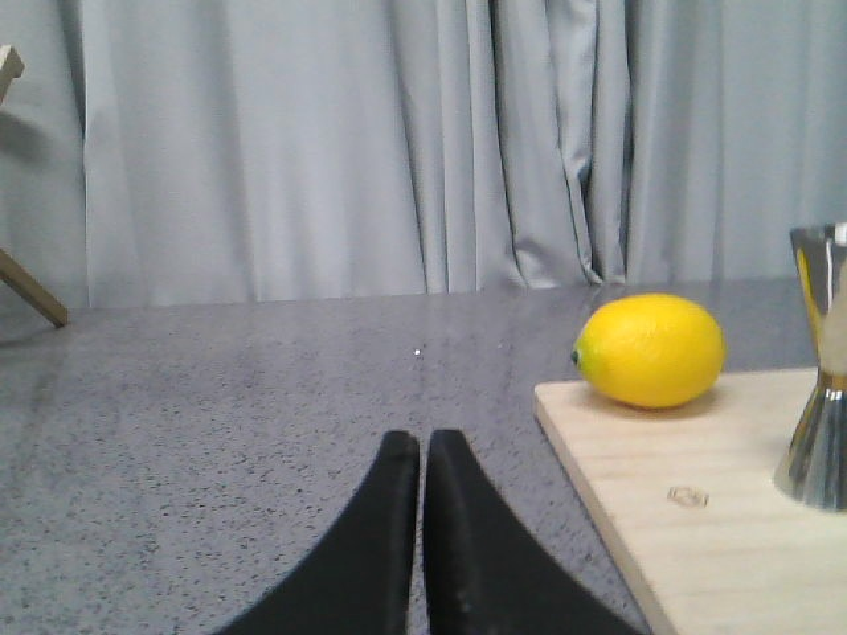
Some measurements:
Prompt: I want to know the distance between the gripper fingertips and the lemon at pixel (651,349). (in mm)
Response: approx. 274mm

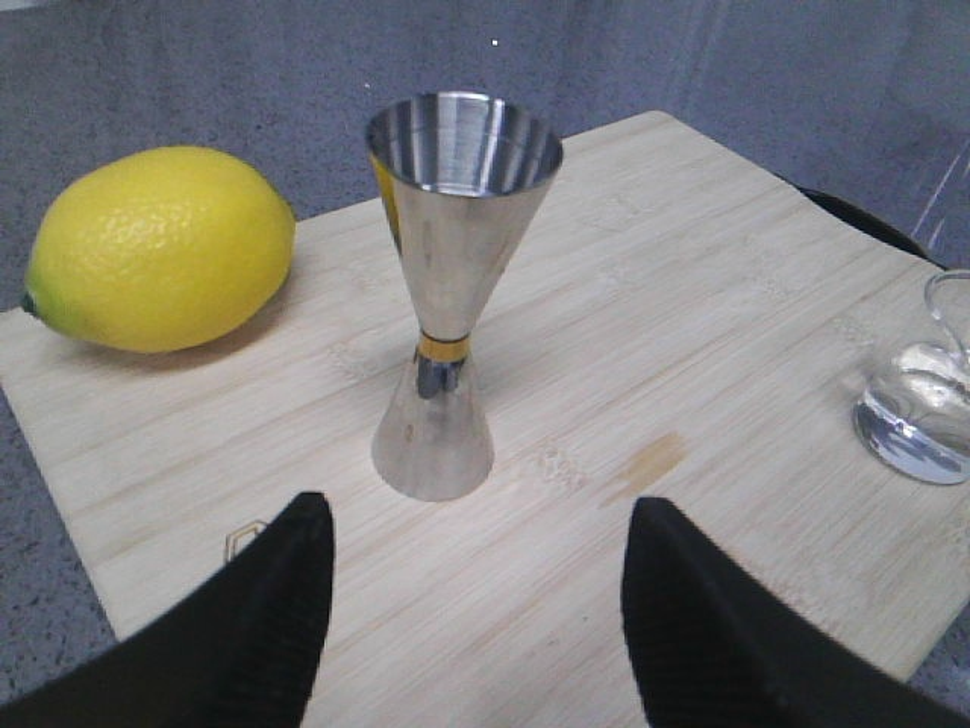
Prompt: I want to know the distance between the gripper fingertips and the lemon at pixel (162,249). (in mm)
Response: approx. 164mm

